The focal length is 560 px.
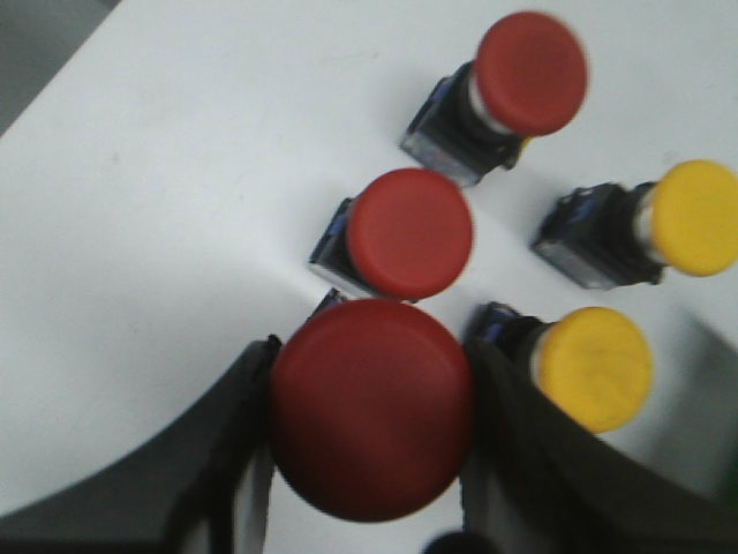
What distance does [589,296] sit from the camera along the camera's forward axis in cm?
25.8

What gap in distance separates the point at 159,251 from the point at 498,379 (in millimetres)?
155

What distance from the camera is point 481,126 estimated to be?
192 mm

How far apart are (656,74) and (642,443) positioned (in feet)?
0.573

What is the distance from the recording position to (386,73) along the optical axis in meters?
0.244

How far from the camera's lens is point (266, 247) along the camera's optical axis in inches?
8.92

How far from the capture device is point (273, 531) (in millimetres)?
217

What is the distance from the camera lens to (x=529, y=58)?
0.574 feet

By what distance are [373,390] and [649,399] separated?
0.667 feet

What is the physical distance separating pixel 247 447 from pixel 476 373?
0.160ft

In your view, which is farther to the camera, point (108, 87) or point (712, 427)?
point (712, 427)

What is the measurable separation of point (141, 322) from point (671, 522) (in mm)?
192

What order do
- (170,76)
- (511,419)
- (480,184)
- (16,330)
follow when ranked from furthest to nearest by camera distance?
1. (480,184)
2. (170,76)
3. (16,330)
4. (511,419)

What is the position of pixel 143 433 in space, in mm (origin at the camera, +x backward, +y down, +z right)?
(-210, 67, -83)

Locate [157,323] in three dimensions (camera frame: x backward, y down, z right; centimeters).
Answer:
(-21.4, 2.7, -8.0)

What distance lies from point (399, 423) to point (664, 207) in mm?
128

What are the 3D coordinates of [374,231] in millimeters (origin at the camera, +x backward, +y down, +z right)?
(-160, -6, 1)

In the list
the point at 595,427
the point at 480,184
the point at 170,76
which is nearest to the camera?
the point at 595,427

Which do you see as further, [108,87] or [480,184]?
[480,184]

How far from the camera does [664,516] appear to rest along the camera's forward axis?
63 mm

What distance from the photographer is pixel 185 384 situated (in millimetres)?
215

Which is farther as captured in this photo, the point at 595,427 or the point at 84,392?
the point at 84,392

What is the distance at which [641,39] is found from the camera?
277mm
